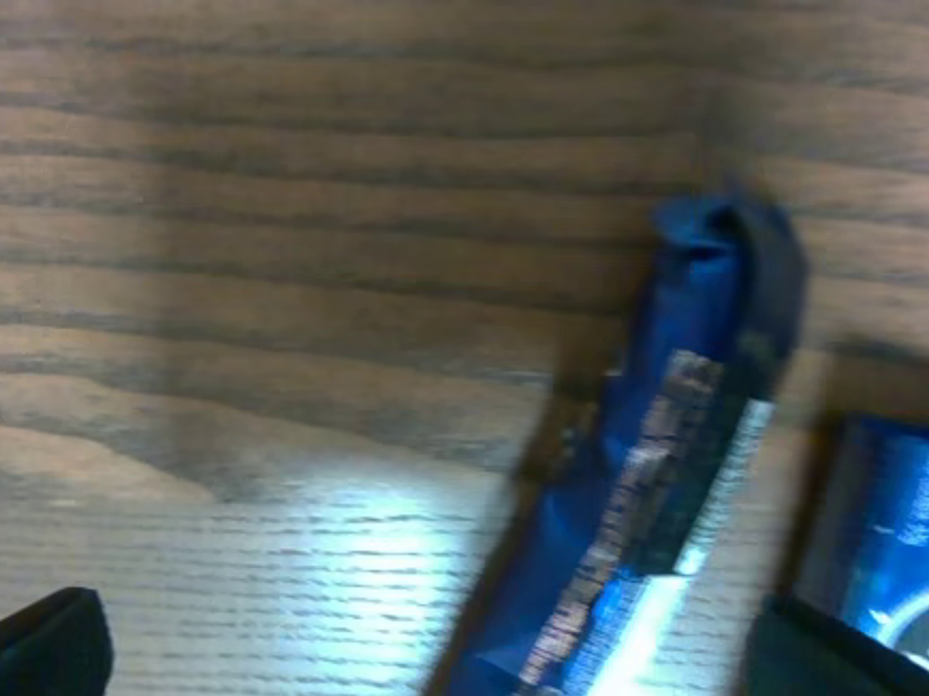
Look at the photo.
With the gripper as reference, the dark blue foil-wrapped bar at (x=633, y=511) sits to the right.
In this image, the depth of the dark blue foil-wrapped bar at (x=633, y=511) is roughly 4 inches.
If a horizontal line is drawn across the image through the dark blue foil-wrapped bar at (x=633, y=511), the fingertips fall below it.
